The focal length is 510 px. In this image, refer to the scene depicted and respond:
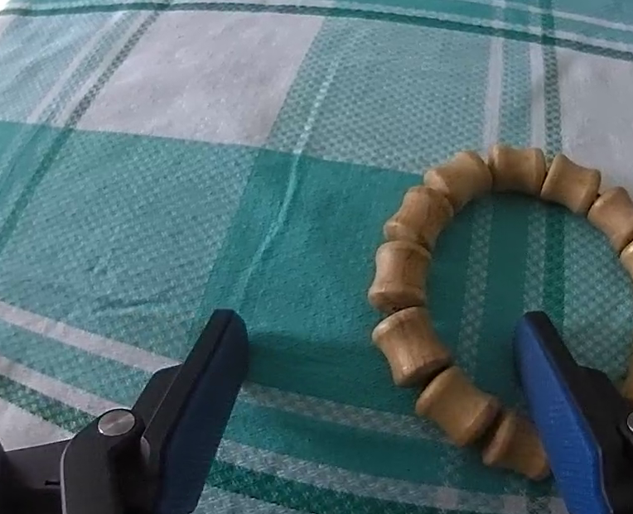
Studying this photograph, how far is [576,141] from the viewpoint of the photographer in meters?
0.149

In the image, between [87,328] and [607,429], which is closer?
[607,429]

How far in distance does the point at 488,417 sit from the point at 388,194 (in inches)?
2.80

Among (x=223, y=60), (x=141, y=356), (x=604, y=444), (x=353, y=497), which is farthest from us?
(x=223, y=60)

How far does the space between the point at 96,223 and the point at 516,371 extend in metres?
0.128

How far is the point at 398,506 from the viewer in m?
0.104

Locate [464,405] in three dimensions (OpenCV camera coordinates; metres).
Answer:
(0.031, 0.033, 0.104)

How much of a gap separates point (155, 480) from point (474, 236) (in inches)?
4.02

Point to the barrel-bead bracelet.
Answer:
(548,175)

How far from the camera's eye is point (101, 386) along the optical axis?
0.125 meters

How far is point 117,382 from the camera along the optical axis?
0.126 m

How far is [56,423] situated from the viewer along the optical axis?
0.396ft

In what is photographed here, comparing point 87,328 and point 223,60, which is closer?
point 87,328

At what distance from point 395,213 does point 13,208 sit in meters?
0.131

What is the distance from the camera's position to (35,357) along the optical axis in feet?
0.429

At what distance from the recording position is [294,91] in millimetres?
171

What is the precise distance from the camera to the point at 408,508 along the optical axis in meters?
0.104

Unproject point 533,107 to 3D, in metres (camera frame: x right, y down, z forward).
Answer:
(0.073, -0.050, 0.158)
